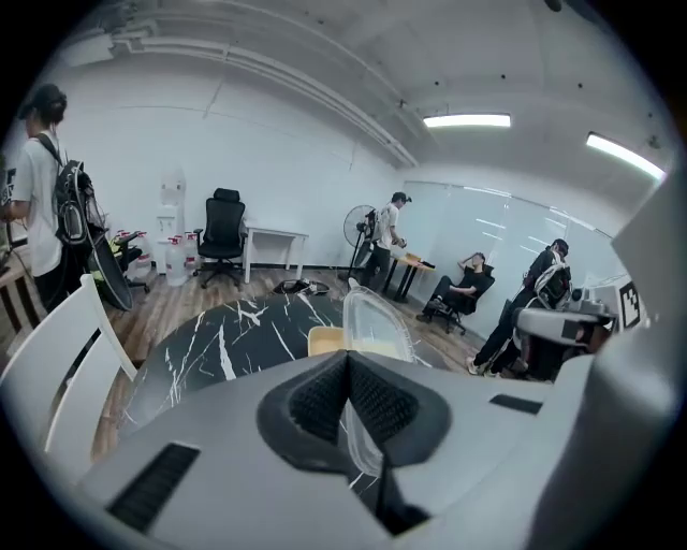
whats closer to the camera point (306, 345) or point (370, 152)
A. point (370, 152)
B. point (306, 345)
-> B
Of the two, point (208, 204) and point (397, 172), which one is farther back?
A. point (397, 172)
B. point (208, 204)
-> A
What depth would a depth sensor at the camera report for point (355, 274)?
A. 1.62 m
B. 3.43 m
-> B
